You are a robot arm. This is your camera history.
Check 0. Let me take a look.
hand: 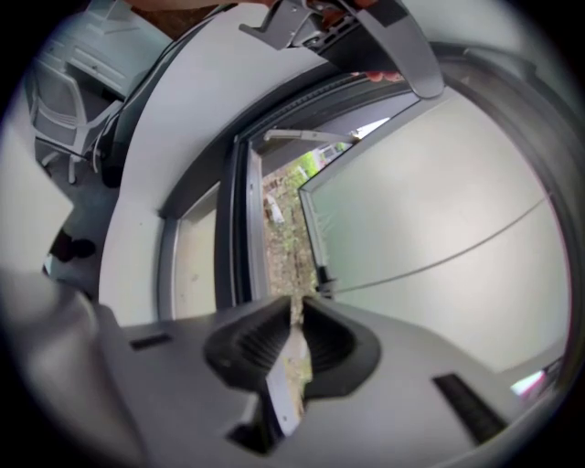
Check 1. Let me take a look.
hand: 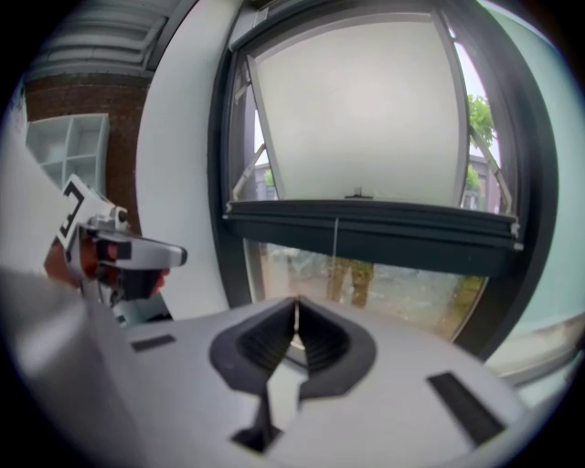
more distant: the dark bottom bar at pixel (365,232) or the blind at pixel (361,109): The blind
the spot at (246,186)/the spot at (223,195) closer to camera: The spot at (223,195)
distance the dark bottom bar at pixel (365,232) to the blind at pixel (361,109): 0.45 meters
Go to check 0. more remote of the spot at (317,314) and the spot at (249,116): The spot at (249,116)
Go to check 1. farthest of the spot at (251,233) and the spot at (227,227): The spot at (227,227)
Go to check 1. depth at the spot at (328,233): 0.29 meters
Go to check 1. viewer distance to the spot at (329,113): 0.42 meters
